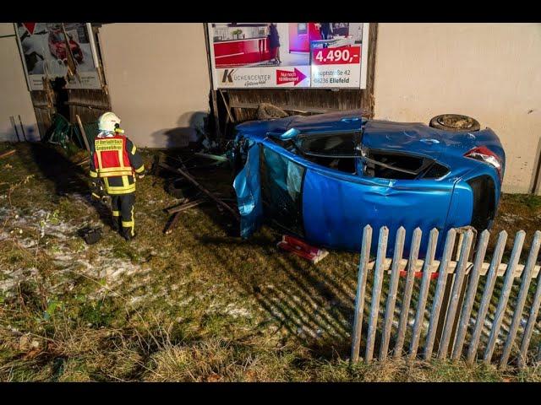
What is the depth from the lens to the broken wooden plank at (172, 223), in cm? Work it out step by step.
Edge pixels: (177, 212), (165, 234)
Actual span across the line of sight ≈ 36.0 cm
Span in pixels = sqrt((177 - 165)^2 + (234 - 212)^2) = 25 px
Focal length ≈ 390 px
Depth = focal length * actual span / span in pixels = 390 * 36.0 / 25 = 561.6 cm
